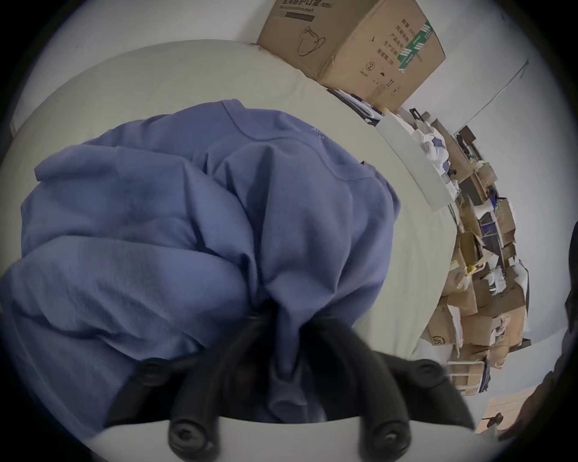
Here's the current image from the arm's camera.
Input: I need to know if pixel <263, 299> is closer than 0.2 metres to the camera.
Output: yes
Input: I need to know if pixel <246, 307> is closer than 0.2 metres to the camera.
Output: yes
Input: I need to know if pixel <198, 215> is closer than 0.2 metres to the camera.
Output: yes
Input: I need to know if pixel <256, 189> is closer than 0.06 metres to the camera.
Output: no
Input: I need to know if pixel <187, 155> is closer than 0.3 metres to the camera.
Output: yes
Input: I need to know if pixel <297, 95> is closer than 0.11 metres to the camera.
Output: no
